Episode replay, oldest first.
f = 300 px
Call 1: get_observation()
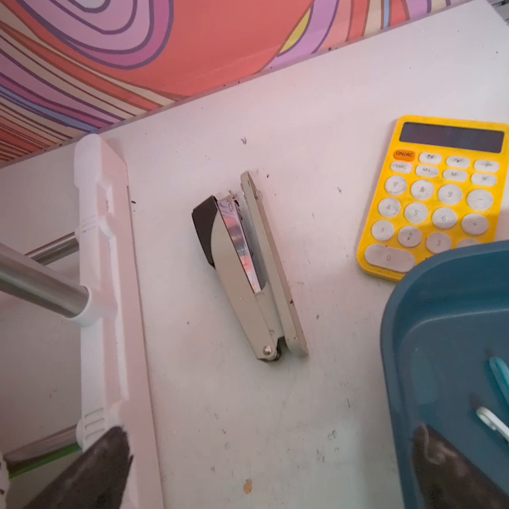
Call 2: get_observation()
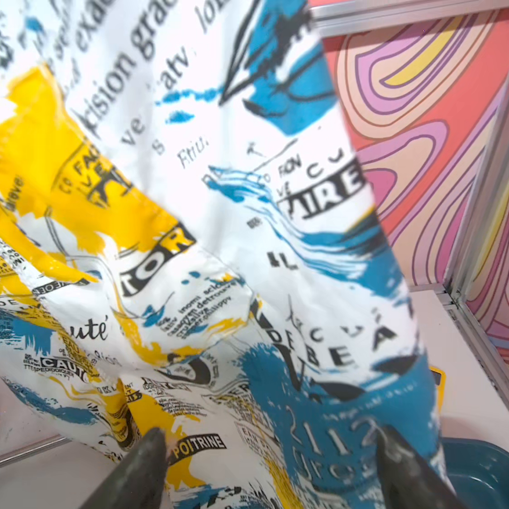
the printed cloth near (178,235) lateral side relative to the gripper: Left
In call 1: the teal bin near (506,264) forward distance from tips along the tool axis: 9.0 centimeters
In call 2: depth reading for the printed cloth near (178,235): 10.7 centimeters
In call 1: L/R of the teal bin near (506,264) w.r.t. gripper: Right
